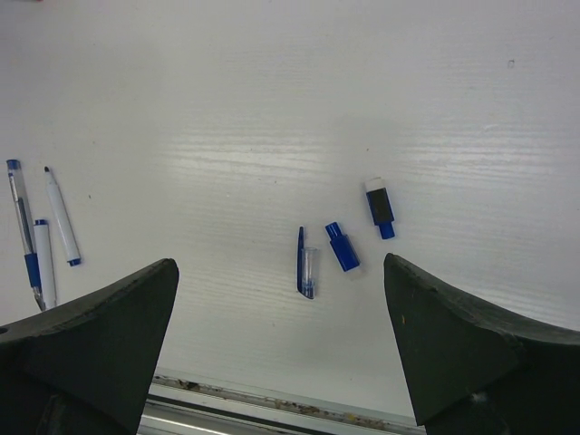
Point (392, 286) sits 0.136 m from the camera.
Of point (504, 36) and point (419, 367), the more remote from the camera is point (504, 36).
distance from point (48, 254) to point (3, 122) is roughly 0.126 m
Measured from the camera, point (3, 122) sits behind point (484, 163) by 0.090 m.
